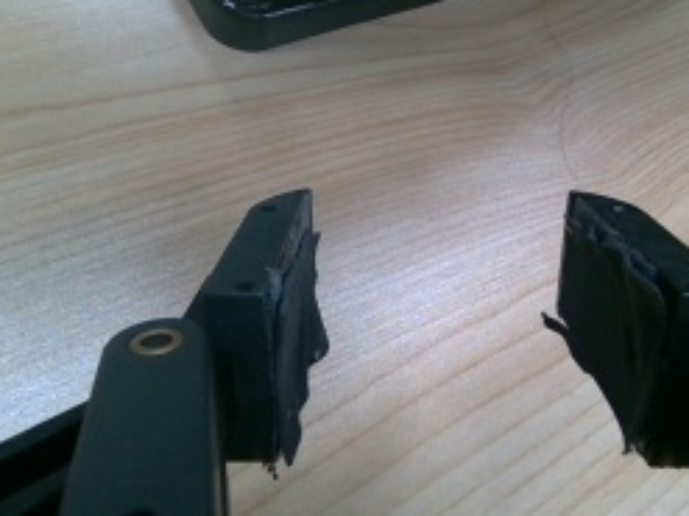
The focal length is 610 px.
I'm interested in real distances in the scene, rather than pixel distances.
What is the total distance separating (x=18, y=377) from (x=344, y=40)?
0.122 metres

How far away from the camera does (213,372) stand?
6.9cm

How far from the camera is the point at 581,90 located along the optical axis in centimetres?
19.6

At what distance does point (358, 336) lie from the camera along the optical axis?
14.5 cm

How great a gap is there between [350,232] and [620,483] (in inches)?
3.59

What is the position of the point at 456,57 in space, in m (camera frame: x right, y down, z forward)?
(0.035, -0.063, 0.187)

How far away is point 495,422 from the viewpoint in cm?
14.5

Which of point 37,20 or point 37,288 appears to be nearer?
point 37,288

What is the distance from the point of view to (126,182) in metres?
0.145

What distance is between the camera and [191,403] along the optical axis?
0.205 ft

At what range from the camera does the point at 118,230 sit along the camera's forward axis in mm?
140

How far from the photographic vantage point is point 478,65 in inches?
7.40

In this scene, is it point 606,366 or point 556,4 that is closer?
point 606,366

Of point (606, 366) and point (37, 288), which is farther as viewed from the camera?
point (37, 288)

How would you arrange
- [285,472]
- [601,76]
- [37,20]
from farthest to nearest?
[601,76], [37,20], [285,472]

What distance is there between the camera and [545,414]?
149 millimetres

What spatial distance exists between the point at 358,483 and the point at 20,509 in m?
0.081

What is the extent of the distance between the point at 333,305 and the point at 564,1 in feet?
0.487

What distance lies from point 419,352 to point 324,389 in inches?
0.99

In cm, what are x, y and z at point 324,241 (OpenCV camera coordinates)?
(-0.5, -0.4, 15.2)

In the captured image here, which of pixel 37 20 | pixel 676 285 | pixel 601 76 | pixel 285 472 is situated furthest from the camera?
pixel 601 76

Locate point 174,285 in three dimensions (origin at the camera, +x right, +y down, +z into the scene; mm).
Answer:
(-38, 6, 138)

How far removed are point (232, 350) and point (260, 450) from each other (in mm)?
15
